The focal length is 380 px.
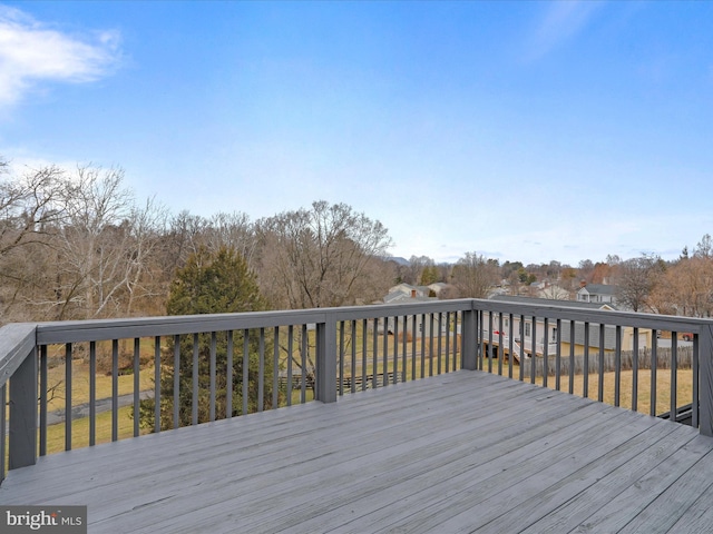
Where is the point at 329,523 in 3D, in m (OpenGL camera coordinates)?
(-0.11, -1.03, -1.52)

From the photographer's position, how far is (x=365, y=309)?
3.19 meters

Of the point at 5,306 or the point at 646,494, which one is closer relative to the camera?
the point at 646,494

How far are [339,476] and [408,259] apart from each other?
1253 centimetres

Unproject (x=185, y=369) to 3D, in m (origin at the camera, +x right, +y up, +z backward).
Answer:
(-4.15, -2.50, -9.22)

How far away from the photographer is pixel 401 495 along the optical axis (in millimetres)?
1720

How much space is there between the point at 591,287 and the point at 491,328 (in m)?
6.30

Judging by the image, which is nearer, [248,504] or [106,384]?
[248,504]

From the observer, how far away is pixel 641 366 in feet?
29.8

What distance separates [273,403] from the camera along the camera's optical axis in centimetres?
289

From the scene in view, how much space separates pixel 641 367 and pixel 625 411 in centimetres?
801

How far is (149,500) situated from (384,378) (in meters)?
2.06

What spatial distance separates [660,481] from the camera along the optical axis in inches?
74.4

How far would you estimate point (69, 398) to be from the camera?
2.05m

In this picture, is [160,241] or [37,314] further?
[160,241]

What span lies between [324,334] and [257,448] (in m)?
1.03

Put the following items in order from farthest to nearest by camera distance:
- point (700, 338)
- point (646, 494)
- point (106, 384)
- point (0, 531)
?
point (106, 384) > point (700, 338) > point (646, 494) > point (0, 531)

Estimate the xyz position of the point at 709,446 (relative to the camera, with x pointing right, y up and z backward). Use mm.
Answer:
(2132, -1088, -2295)

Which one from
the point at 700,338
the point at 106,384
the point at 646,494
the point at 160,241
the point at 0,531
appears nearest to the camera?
the point at 0,531

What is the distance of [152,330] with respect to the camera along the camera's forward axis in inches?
89.7

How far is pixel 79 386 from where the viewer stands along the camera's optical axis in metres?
10.1

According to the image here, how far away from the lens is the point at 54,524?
148 cm

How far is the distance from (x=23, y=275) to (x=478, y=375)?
10927mm
